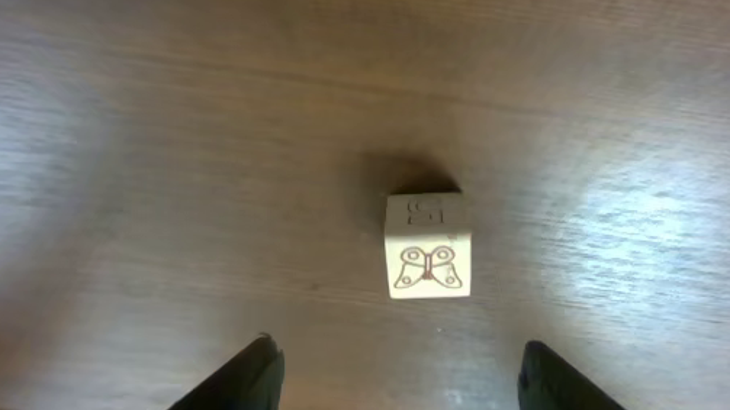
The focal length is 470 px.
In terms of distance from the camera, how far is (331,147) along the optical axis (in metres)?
0.18

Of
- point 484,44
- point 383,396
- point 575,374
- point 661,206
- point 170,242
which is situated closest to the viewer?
point 575,374

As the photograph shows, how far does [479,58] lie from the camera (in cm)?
15.6

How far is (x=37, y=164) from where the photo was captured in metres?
0.19

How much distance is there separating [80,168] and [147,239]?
0.04 m

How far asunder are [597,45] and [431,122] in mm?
61

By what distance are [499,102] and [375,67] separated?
46mm

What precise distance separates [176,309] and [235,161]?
8.8 cm

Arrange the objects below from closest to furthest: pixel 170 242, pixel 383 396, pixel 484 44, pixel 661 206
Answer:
pixel 484 44
pixel 661 206
pixel 170 242
pixel 383 396

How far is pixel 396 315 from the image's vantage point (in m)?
0.22

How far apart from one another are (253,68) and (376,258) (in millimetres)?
91

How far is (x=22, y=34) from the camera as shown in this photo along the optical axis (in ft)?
0.55

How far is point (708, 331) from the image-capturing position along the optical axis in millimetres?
209

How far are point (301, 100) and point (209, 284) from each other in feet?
0.33

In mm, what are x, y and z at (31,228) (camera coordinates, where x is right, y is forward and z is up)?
(-143, 211, -10)

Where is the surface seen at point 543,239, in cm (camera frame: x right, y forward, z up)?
(7.4, 19.1, -1.4)

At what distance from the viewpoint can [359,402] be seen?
0.831 ft

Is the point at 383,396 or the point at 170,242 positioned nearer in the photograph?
the point at 170,242

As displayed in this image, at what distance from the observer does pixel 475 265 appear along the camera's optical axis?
7.90 inches

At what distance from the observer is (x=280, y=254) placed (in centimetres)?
20.7

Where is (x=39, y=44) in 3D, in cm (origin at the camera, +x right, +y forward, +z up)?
(-11.2, 16.8, 5.6)

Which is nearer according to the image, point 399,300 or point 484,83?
point 484,83

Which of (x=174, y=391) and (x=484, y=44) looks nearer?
(x=484, y=44)
